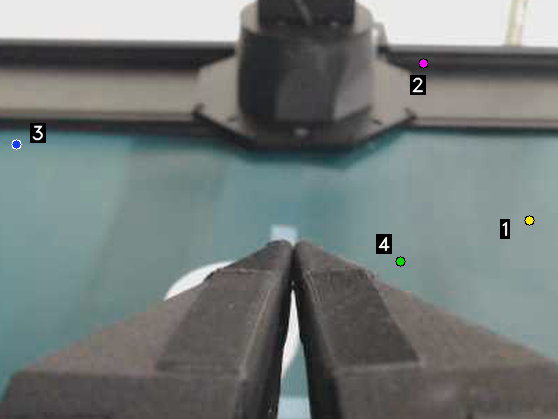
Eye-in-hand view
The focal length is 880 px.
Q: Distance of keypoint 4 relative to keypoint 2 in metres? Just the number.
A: 0.371
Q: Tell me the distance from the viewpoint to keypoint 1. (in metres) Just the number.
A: 0.666
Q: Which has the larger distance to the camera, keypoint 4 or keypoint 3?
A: keypoint 3
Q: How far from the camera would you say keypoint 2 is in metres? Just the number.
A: 0.932
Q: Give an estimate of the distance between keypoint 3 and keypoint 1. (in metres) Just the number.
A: 0.443
